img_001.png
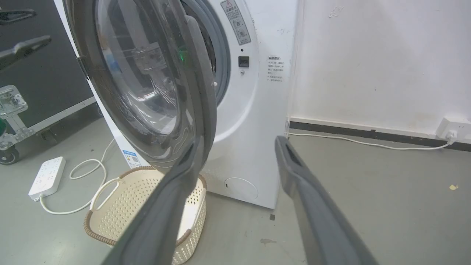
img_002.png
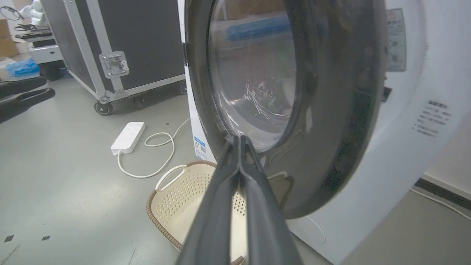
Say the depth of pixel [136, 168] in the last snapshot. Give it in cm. 77.3 centimeters
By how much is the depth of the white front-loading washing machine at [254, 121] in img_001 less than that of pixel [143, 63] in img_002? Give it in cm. 60.1 centimeters
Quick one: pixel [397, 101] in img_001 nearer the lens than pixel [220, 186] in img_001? No
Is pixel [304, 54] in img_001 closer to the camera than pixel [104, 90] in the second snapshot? Yes
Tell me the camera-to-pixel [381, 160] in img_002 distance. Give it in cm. 29.5 centimeters
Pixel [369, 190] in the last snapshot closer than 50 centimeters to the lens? Yes
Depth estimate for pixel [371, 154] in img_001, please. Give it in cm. 79.9 centimeters
